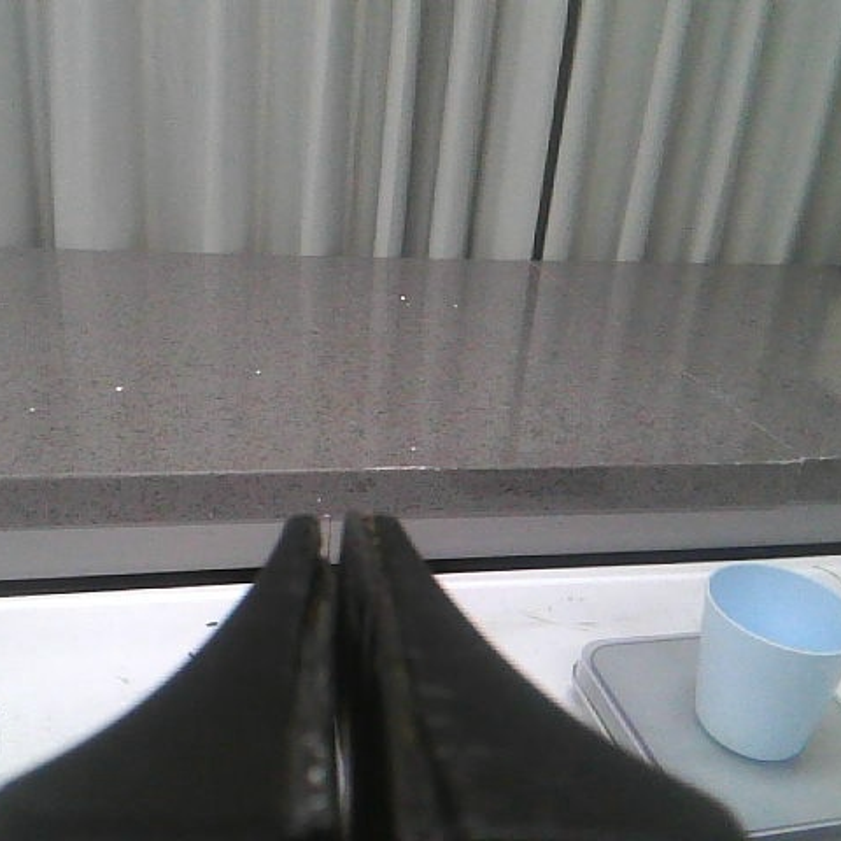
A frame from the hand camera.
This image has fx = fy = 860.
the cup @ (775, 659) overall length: 4.0 inches
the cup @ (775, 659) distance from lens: 16.9 inches
